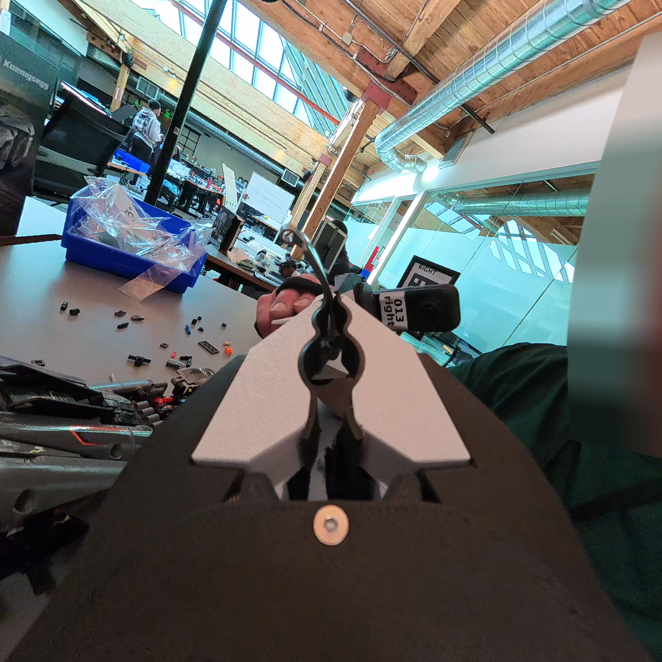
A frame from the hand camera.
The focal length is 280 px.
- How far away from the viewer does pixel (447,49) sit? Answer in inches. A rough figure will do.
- Its depth is about 121 inches.
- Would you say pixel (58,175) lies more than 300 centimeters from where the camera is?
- No
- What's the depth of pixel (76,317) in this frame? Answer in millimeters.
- About 369 millimeters.
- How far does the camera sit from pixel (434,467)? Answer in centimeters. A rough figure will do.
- Depth: 6 centimeters.
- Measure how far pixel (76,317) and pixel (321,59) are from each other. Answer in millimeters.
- roughly 4541 millimeters
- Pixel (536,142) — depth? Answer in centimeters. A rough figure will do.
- Estimated at 255 centimeters.
